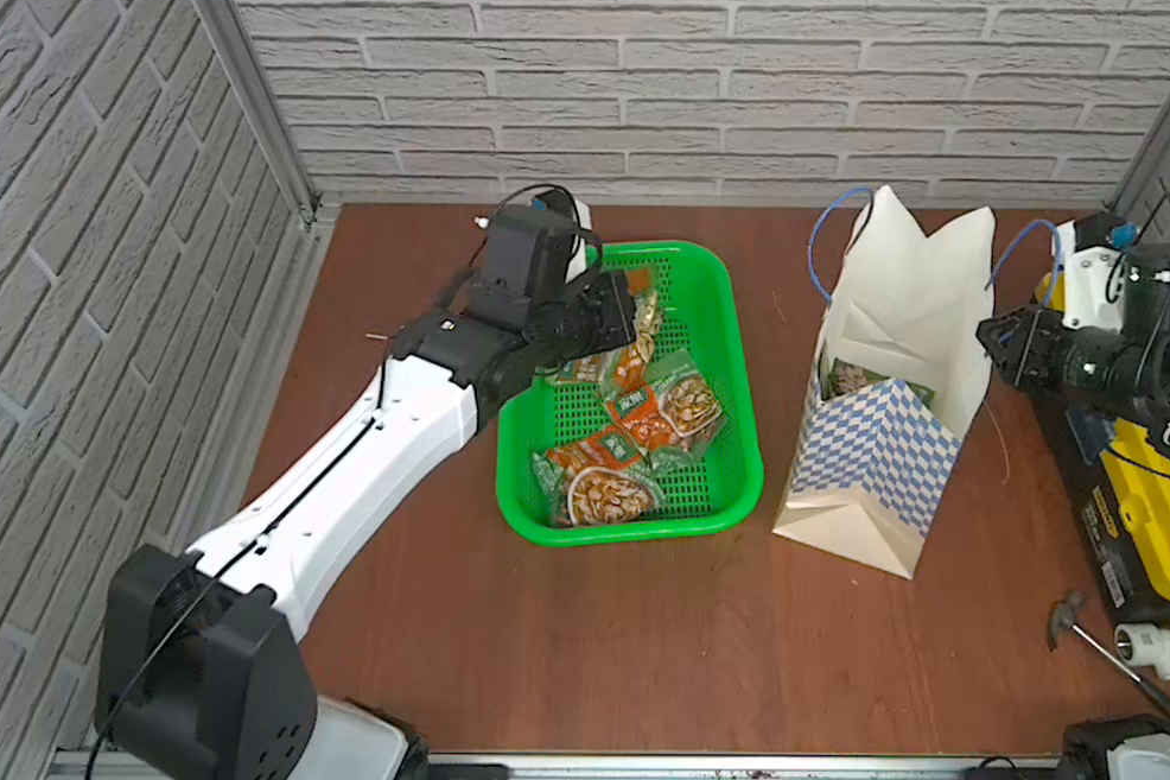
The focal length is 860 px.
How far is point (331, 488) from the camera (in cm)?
48.1
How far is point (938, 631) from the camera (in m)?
0.863
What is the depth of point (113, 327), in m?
0.844
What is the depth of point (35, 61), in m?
0.733
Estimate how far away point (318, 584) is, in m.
0.460
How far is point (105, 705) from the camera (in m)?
0.440
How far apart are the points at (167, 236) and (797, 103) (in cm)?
76.7
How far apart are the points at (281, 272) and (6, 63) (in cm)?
52.3
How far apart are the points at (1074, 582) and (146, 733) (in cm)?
82.5
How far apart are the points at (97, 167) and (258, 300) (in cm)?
36.7
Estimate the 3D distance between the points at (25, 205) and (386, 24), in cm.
45.8
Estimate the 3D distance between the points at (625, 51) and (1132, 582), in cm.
80.6
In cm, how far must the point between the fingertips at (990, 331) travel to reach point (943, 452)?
12.0
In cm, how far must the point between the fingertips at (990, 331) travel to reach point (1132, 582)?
29.3
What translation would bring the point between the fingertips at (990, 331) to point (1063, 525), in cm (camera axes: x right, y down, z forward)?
14.5, 21.8, 17.6
